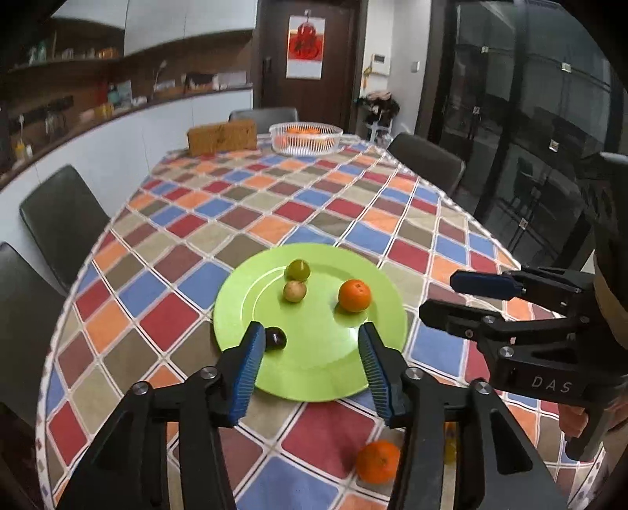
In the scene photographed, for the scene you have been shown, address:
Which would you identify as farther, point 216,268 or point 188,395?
point 216,268

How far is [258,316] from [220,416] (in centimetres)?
21.0

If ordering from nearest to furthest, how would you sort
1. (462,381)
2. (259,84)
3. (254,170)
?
(462,381), (254,170), (259,84)

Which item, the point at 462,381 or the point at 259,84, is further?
the point at 259,84

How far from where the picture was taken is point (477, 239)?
44.6 cm

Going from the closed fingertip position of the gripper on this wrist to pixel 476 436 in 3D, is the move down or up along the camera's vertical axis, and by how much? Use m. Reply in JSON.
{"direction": "down", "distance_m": 0.017}

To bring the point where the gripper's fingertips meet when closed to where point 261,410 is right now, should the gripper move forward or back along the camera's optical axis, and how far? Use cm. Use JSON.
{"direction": "forward", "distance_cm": 6.6}

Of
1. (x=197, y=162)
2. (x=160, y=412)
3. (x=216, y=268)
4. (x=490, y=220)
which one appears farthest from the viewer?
(x=490, y=220)

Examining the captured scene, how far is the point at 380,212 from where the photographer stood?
482 mm

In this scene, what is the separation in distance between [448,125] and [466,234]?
1556 mm

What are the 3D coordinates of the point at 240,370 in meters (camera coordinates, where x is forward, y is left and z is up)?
(0.083, 0.027, -0.039)

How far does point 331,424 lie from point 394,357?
0.149 metres

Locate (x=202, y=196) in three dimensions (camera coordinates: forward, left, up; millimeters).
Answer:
(500, 251, 161)

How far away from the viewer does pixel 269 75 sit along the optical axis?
1657 millimetres

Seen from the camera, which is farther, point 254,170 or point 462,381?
point 254,170

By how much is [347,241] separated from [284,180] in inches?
10.88

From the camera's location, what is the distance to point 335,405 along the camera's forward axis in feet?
0.670

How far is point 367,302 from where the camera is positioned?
272mm

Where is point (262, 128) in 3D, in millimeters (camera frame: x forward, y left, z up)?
(1033, 238, 677)

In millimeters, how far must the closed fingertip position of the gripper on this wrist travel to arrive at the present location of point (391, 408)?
71

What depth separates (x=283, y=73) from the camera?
5.485 feet

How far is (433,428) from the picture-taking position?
2.01 inches

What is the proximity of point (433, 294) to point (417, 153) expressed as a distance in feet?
2.023

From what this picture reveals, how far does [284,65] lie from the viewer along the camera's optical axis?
1623mm

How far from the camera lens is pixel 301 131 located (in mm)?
802

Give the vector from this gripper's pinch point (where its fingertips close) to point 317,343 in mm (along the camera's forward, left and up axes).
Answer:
(121, -7, -48)

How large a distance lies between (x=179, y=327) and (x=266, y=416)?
14.9 cm
